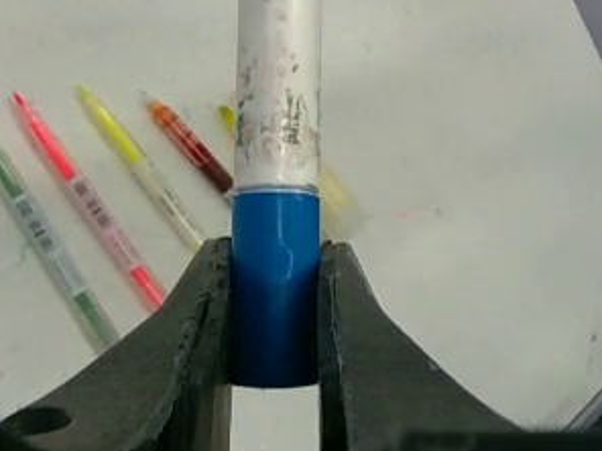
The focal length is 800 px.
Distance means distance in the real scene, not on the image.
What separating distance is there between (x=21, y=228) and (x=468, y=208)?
0.30 metres

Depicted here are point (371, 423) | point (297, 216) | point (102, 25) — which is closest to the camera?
point (371, 423)

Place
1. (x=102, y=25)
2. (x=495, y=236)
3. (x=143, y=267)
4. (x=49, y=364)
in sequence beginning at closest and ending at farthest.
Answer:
(x=49, y=364) → (x=143, y=267) → (x=102, y=25) → (x=495, y=236)

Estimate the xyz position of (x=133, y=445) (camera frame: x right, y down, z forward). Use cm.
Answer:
(-1.4, 1.8, 6.9)

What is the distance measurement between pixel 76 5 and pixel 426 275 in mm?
252

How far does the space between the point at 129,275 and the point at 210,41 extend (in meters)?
0.14

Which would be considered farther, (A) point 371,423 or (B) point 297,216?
(B) point 297,216

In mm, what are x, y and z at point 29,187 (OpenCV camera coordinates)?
(-115, -17, 343)

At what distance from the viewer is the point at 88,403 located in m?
0.08

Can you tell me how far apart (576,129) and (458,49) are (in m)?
0.14

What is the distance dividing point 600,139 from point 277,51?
595 millimetres

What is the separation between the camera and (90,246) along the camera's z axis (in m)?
0.35

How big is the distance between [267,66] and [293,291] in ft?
0.12

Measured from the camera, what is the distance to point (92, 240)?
35.6 centimetres

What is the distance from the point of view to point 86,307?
1.122ft

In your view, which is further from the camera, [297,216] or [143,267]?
[143,267]

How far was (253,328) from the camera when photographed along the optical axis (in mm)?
129

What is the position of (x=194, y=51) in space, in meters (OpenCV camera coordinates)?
(-0.057, -0.093, 0.418)

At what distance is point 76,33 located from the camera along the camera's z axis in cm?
37.6

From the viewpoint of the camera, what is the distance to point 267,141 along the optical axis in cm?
13.2

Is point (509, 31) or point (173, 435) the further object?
point (509, 31)

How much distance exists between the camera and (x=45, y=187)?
1.143 ft

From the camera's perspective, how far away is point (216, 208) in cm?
40.1
